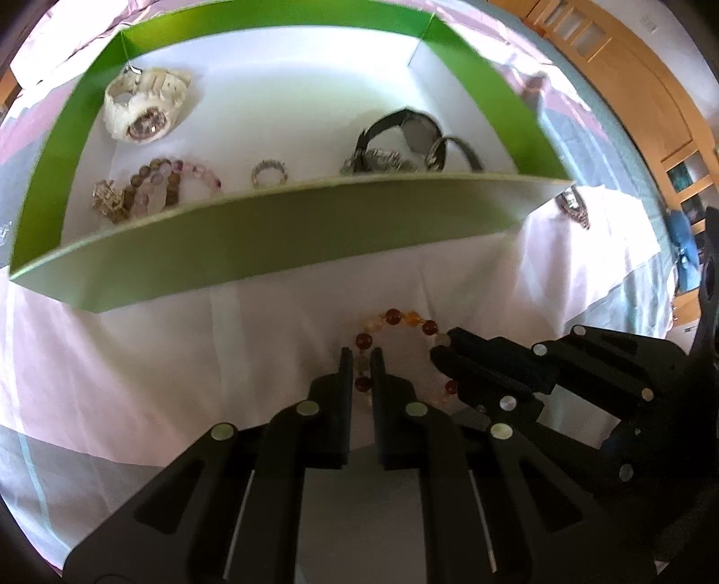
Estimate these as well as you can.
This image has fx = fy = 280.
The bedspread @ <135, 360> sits 10 cm from the camera.
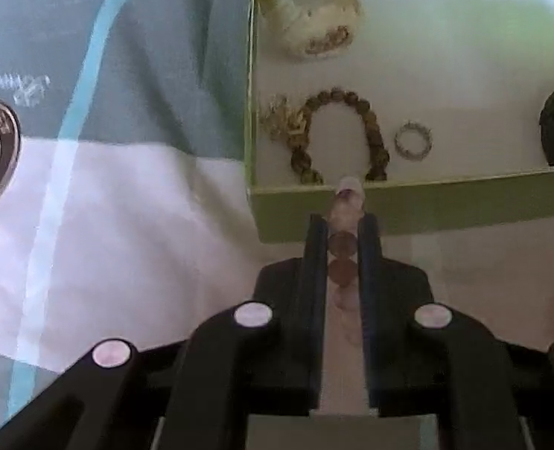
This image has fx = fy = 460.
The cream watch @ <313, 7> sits 23 cm from the camera.
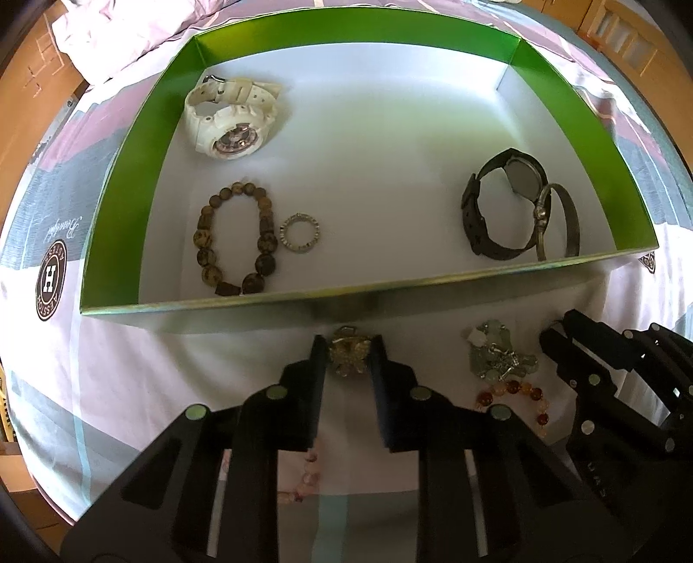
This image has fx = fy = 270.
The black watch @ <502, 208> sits 15 cm from the camera.
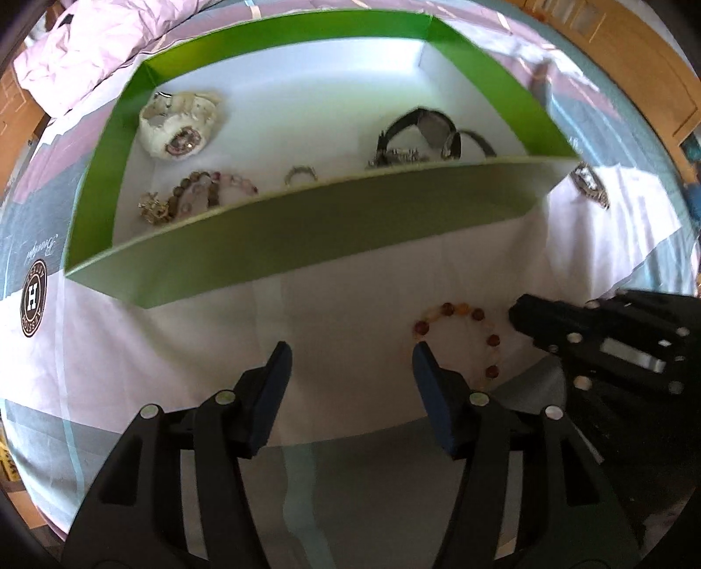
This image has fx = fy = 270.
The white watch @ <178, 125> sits 13 cm from the camera.
